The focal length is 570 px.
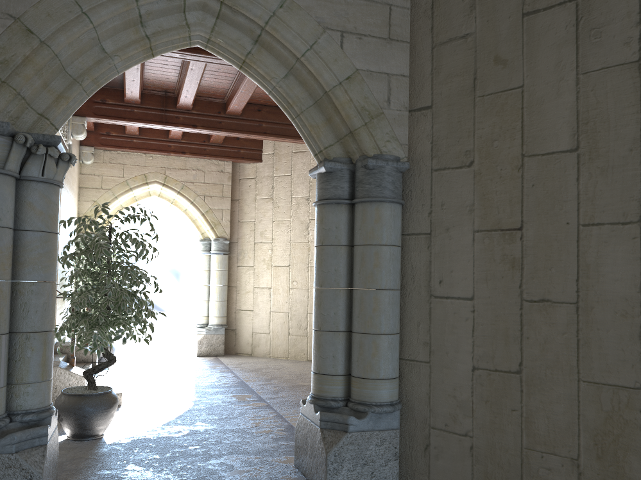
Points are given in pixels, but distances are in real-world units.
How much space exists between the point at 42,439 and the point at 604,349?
2.47m

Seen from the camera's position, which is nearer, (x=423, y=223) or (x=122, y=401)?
(x=423, y=223)

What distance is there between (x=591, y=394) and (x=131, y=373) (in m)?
5.41

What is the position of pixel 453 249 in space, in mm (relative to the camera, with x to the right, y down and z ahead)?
(681, 50, 2919)

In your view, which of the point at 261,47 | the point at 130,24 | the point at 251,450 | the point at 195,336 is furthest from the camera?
the point at 195,336

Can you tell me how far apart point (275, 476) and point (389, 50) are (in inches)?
94.8

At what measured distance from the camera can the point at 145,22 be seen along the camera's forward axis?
2834mm

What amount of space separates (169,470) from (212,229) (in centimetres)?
558

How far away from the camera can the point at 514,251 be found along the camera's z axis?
106 inches

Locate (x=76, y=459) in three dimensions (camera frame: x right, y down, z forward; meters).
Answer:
(-1.45, 1.31, 3.32)

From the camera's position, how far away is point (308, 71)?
9.85 ft

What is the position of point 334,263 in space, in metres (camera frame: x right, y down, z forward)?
(0.08, 0.13, 3.06)

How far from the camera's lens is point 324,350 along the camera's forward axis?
304 cm

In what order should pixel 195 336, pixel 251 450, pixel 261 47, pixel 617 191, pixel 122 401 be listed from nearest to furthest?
1. pixel 617 191
2. pixel 261 47
3. pixel 251 450
4. pixel 122 401
5. pixel 195 336

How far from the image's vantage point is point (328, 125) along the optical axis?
122 inches

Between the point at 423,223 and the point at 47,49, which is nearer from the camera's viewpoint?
the point at 47,49

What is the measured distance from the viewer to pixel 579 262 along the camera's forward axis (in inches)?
98.1

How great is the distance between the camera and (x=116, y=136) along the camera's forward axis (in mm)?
8038

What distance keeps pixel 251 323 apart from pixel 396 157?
5933 mm

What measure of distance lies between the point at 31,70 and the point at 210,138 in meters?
5.82

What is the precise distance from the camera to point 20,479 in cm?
236

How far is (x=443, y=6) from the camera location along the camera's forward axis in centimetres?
308

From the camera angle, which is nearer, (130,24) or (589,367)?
(589,367)
